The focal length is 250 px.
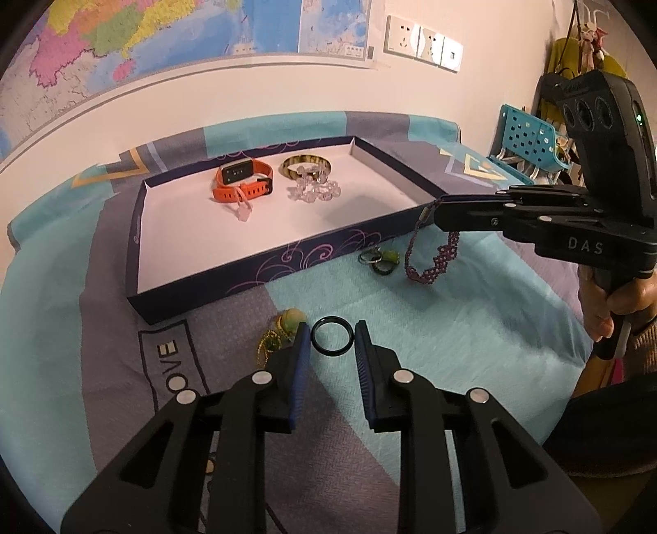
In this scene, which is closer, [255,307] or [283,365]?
[283,365]

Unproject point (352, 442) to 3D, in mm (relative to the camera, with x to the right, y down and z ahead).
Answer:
(12, 95, 111)

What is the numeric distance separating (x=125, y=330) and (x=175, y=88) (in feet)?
1.101

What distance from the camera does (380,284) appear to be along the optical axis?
0.619 feet

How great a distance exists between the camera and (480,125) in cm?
62.9

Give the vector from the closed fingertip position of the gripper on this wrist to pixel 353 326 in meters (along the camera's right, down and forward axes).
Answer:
(0.015, 0.006, 0.032)

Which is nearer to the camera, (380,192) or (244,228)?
(244,228)

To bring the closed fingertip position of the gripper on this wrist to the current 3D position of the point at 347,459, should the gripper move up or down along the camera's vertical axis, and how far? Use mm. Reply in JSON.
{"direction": "down", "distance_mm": 67}

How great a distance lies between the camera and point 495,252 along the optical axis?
9.09 inches

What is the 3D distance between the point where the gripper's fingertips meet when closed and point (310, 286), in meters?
0.058

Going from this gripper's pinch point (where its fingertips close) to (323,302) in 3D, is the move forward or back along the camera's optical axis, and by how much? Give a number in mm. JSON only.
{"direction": "forward", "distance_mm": 43}

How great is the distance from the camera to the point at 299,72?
0.327 metres

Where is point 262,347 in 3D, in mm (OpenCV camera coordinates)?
(-41, 49, 142)

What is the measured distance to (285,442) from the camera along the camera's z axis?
0.107 m

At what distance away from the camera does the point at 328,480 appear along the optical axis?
9.4cm

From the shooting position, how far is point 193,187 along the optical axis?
0.259 meters

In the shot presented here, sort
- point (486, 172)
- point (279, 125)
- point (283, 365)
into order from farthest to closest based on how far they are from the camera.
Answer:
1. point (486, 172)
2. point (279, 125)
3. point (283, 365)

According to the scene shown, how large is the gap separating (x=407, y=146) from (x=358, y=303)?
0.365 metres

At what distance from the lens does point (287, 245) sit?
16.3 cm

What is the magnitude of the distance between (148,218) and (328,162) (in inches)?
8.96

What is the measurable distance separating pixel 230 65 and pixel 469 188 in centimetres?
40.9

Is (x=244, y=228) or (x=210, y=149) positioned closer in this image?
(x=244, y=228)

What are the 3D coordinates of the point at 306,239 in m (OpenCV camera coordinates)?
(-0.016, -0.017, 0.169)

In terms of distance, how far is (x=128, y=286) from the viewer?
0.126m

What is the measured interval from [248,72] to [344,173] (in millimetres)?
231

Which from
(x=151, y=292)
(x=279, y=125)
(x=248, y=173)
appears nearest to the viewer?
(x=151, y=292)

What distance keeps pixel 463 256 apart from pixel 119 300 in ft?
1.007
